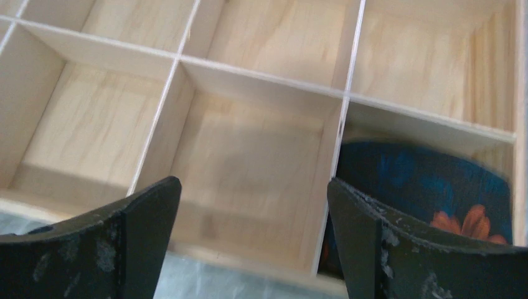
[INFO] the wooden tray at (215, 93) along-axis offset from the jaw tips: 3.4 inches
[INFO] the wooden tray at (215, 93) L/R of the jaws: Left
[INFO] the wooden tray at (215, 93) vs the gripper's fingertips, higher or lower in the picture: Higher
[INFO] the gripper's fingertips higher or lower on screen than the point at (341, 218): Higher
